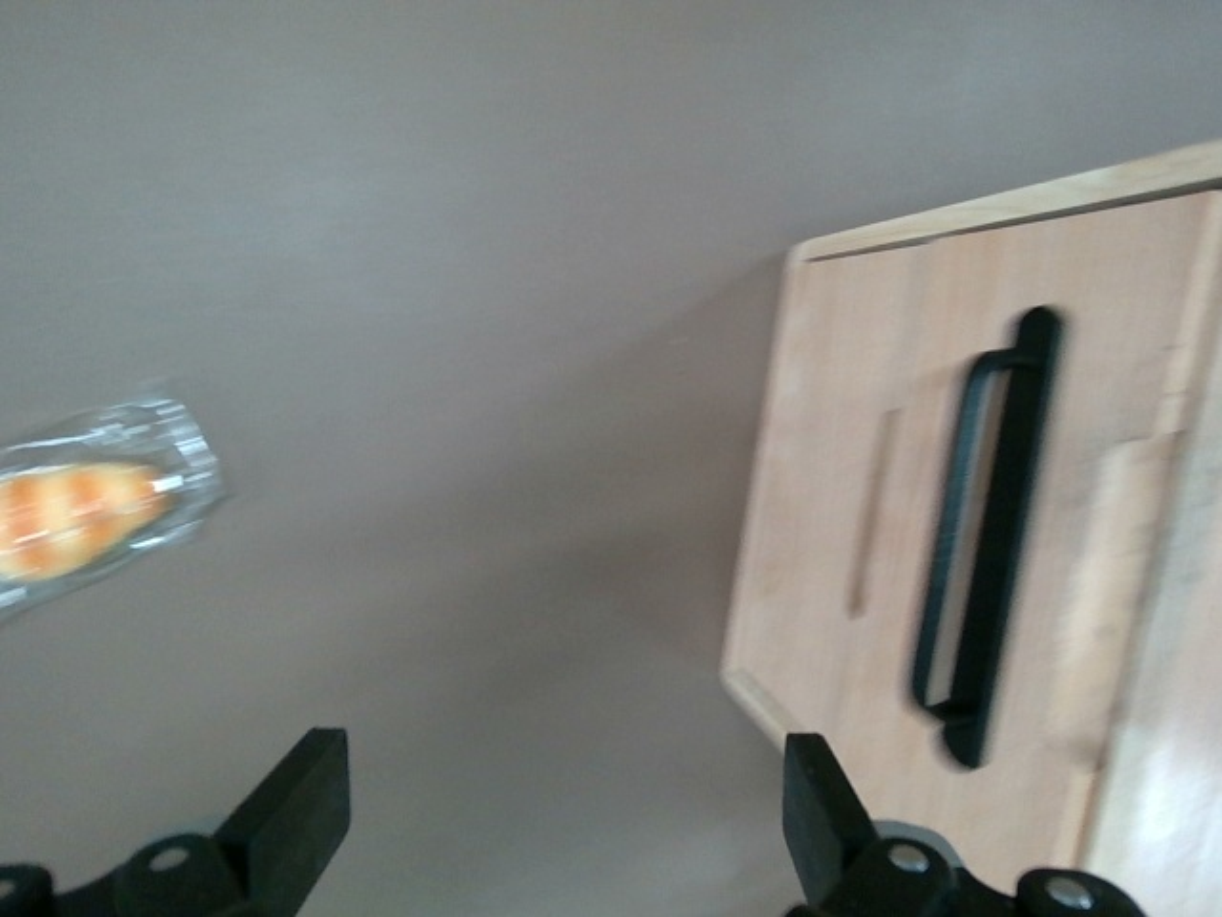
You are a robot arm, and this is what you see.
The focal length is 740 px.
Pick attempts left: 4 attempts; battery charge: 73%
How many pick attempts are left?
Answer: 4 attempts
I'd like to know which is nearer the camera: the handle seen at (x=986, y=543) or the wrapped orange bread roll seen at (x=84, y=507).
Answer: the handle
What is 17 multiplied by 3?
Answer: 51
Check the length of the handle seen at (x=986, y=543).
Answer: 18.1 cm
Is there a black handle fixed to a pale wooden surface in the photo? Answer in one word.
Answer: Yes
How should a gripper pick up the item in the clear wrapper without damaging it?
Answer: Gently, without squeezing hard
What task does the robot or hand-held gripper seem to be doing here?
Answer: It seems to be moving around a grey surface near a wooden box and a wrapped item, though the exact task isn't clear.
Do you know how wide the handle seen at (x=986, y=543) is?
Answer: 3.6 cm
